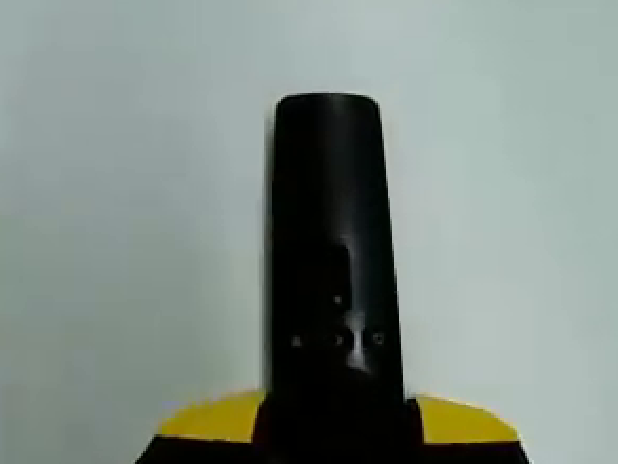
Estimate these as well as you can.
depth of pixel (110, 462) 12.6 cm
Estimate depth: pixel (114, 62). 18.1 cm
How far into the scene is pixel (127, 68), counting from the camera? 17.9 cm
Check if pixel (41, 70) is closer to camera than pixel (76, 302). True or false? false
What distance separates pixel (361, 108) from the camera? 14.1 cm
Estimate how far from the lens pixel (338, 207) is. 12.9 cm
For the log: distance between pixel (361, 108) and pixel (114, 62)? 12.0 cm
